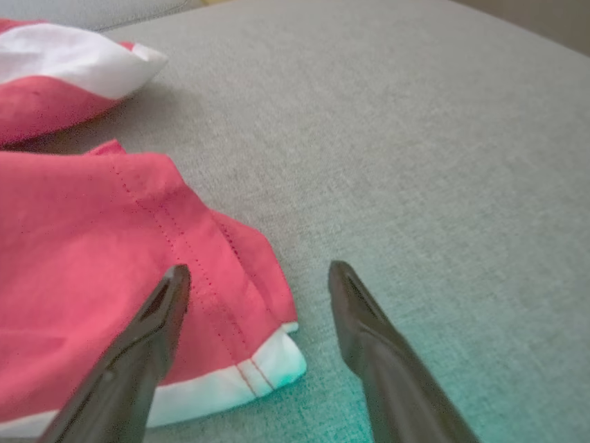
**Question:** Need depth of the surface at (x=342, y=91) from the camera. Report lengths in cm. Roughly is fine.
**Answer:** 21 cm

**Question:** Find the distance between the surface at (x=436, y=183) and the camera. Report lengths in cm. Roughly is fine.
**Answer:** 16 cm

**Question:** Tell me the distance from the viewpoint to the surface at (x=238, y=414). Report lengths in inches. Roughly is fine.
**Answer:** 4 in

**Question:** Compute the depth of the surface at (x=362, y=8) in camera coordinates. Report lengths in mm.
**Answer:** 305 mm

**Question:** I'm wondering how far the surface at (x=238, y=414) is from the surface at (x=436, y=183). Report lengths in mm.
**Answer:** 125 mm

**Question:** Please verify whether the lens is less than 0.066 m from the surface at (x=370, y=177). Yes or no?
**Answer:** No

